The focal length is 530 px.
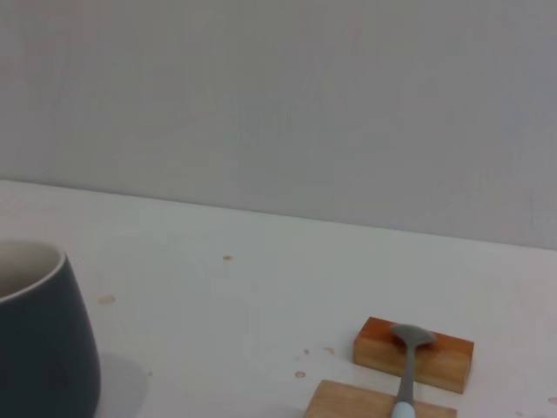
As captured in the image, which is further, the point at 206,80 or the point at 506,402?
the point at 206,80

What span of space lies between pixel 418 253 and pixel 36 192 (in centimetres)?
44.7

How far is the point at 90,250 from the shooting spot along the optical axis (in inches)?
18.42

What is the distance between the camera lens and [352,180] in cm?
49.4

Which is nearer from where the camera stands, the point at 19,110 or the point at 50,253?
the point at 50,253

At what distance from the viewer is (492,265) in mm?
427

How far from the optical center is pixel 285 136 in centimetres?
50.2

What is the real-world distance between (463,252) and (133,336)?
27.5 cm

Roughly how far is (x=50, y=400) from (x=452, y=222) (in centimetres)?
35.8

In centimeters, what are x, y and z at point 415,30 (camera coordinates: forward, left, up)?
(42.2, -10.4, 14.3)

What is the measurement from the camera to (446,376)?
0.280m

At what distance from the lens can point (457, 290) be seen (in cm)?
39.0

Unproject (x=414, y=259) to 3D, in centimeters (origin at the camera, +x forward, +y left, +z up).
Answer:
(43.8, -10.8, -4.1)

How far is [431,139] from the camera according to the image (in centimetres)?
45.1

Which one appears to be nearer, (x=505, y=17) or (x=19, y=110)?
(x=505, y=17)

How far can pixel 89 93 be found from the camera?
1.871ft

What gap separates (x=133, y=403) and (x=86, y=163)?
397 mm

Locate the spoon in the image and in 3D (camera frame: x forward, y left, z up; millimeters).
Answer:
(406, 388), at (273, -63, -92)
